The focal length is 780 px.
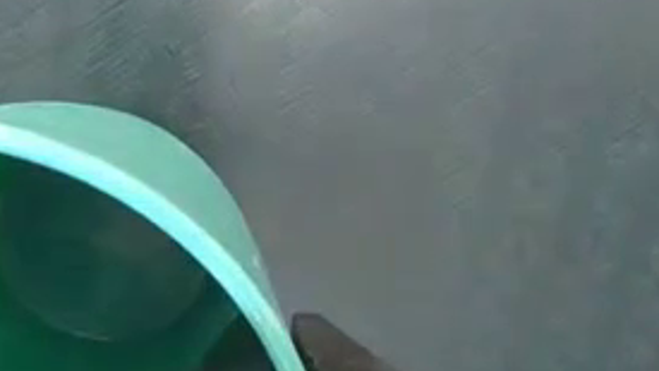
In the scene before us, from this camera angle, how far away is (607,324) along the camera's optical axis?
9.75 inches

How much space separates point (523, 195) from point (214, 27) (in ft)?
0.329

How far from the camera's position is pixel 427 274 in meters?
0.227

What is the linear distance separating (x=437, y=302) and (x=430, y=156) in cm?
4.2

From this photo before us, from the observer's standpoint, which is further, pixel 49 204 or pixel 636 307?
pixel 636 307

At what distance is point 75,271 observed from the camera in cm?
18.1

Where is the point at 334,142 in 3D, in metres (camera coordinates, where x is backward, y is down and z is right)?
(-0.214, -0.012, 0.001)

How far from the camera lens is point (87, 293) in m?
0.182

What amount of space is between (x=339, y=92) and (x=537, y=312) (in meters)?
0.090

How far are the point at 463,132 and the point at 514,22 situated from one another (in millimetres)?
33

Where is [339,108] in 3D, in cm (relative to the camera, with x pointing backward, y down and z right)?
(-21.3, -2.1, 0.2)

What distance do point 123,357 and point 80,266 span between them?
0.080 ft

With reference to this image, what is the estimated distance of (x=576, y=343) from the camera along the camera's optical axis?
0.807 ft

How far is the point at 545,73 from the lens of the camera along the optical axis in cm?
22.7

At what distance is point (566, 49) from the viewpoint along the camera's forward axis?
8.97 inches

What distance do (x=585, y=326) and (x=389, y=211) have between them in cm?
7.4

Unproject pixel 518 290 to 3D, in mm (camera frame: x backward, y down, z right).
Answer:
(-237, 31, 54)

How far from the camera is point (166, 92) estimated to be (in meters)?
0.196

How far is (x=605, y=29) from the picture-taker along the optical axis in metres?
0.230
